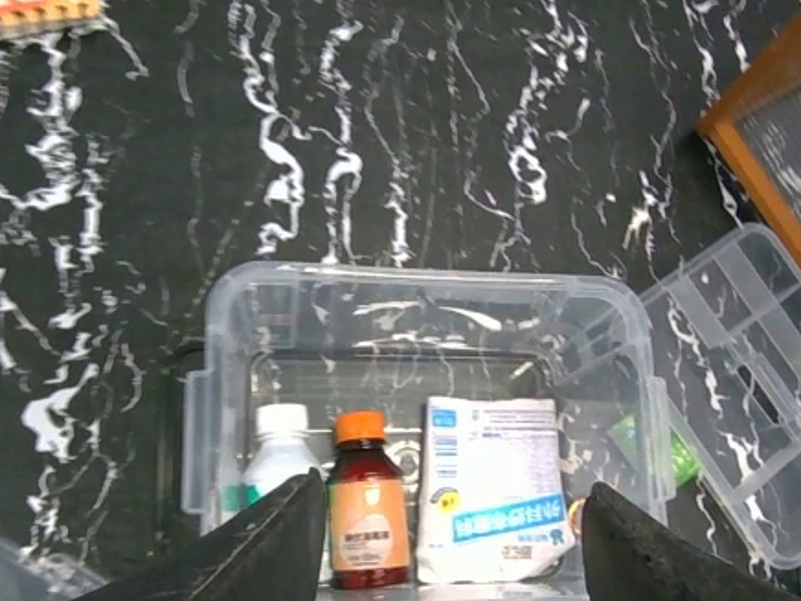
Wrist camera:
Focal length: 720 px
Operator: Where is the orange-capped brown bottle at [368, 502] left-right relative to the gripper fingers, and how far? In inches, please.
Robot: Something like 1.9 inches left.
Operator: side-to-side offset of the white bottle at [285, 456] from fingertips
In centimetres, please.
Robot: Roughly 9.4 centimetres left.
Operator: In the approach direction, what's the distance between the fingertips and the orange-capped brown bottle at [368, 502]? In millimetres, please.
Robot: Close to 132 millimetres.
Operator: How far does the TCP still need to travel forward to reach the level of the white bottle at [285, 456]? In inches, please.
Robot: Roughly 5.9 inches ahead of the tips.
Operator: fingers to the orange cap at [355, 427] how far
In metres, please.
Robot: I'd put it at 0.266 metres.
